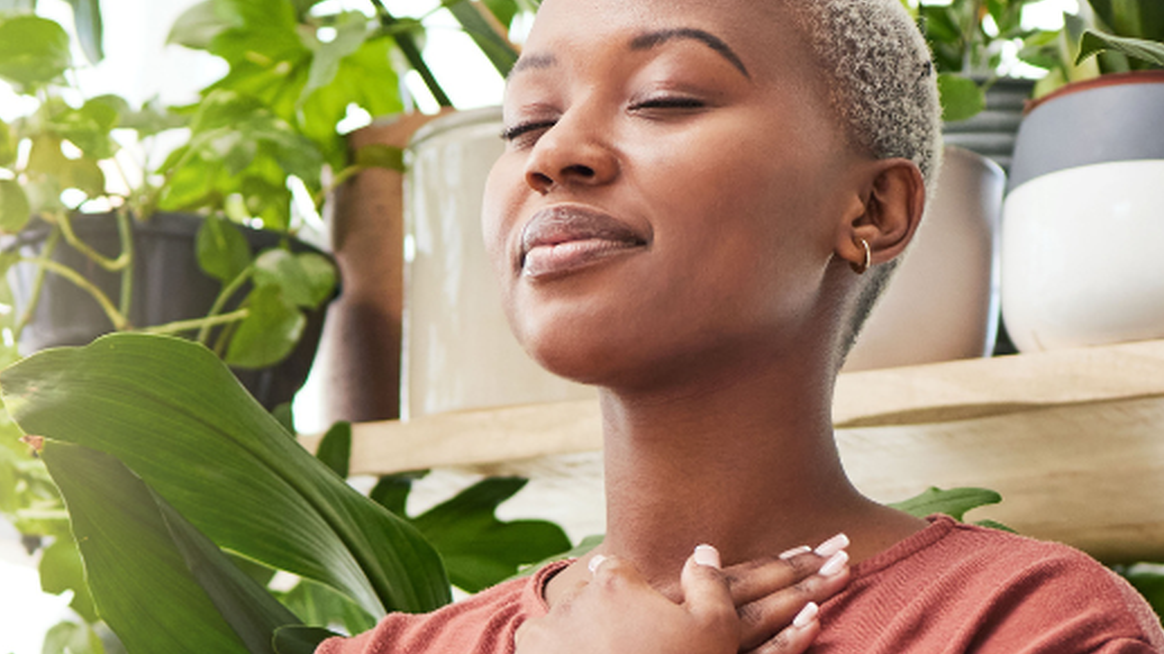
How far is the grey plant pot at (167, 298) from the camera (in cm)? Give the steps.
Edge pixels: (11, 270), (320, 337)
Actual span ≈ 21.8 cm
Span in the image = √((320 − 11)² + (337 − 270)²) = 316 px
Focal length ≈ 2470 px
Distance from the camera = focal length × actual span ÷ span in the image = 2470 × 21.8 ÷ 316 = 170.4 cm
